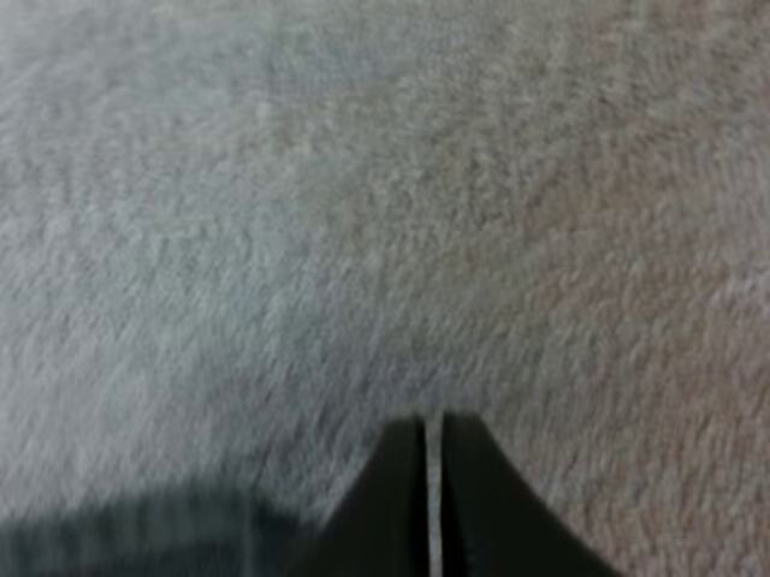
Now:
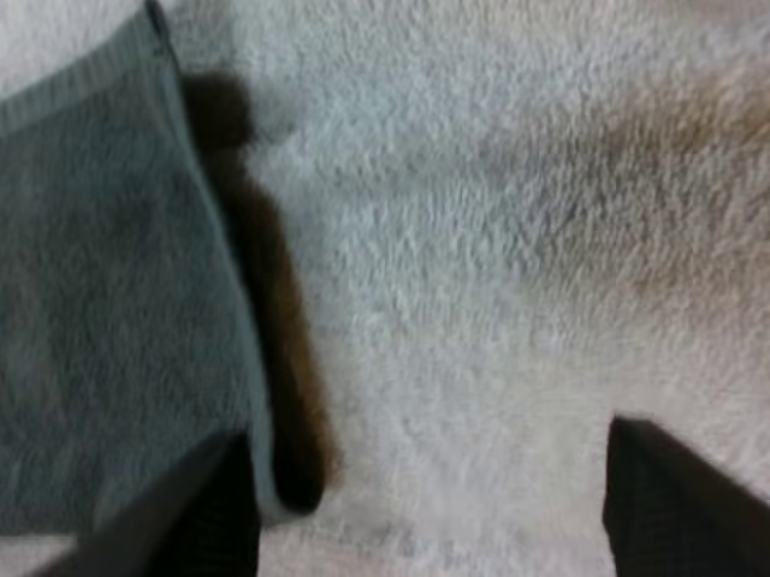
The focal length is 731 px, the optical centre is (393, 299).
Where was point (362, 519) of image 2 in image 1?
out of view
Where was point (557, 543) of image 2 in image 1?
out of view
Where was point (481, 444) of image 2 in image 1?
out of view
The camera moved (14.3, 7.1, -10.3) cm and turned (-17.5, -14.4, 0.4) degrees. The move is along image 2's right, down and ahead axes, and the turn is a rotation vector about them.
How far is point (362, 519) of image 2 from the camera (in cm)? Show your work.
Same point in image 1: out of view, so can't triangulate
Depth ≈ 24.3 cm
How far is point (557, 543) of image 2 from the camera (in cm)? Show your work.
Same point in image 1: out of view, so can't triangulate
Depth ≈ 21.3 cm
